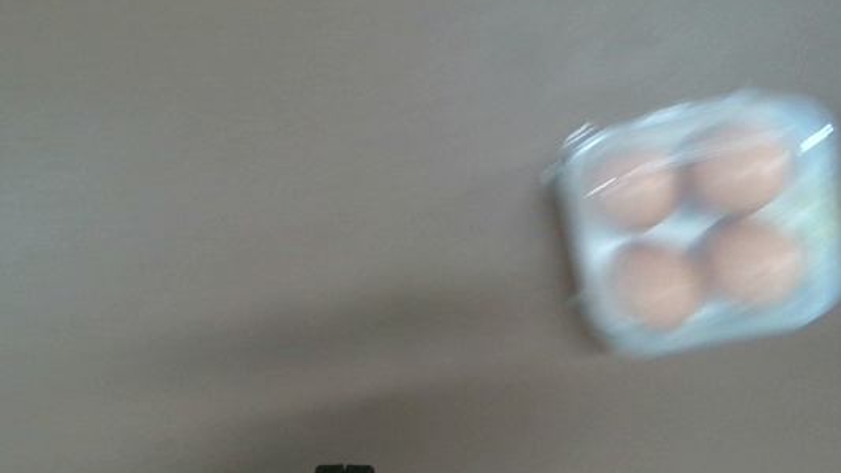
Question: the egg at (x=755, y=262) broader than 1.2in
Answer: yes

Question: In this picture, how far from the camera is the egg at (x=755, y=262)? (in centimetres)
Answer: 26.5cm

